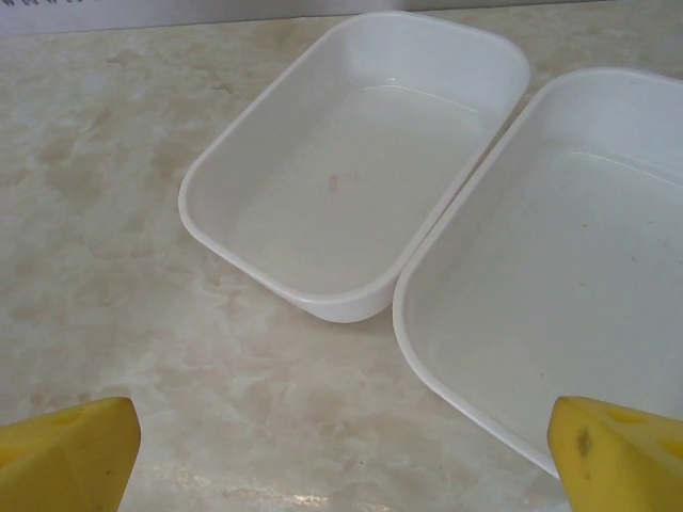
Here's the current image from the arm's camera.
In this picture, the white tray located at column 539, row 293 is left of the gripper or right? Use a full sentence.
The white tray located at column 539, row 293 lies to the gripper's right.
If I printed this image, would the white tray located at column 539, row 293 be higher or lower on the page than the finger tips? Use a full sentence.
In the image, the white tray located at column 539, row 293 appears higher than the finger tips.
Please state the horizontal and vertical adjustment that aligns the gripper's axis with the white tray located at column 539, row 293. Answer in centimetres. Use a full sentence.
Aligning the claw with the white tray located at column 539, row 293 in the end effector's frame takes 12.6 centimeters to the right and 6.3 centimeters down.
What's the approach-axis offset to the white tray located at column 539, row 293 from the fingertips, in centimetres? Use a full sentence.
Along where the gripper points, the separation between its tips and the white tray located at column 539, row 293 is 16.2 centimeters.
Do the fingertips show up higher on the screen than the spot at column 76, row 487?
Yes.
